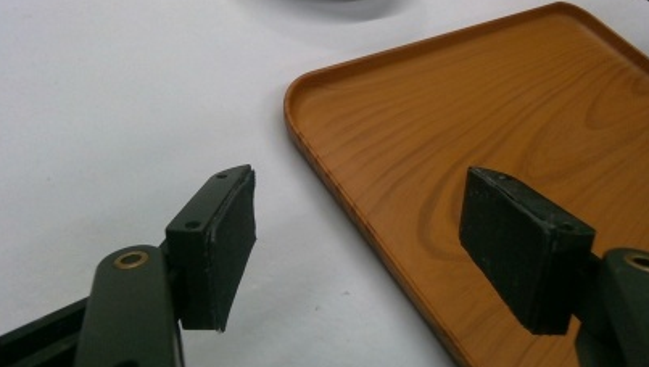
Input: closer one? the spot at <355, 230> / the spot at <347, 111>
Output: the spot at <355, 230>
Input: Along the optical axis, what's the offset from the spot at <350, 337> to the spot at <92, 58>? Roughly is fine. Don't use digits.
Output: forty-three millimetres
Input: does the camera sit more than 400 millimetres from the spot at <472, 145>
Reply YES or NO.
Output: NO
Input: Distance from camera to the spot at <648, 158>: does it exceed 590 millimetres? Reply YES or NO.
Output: NO
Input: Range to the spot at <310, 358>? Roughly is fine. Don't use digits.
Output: one hundred thirty-seven millimetres
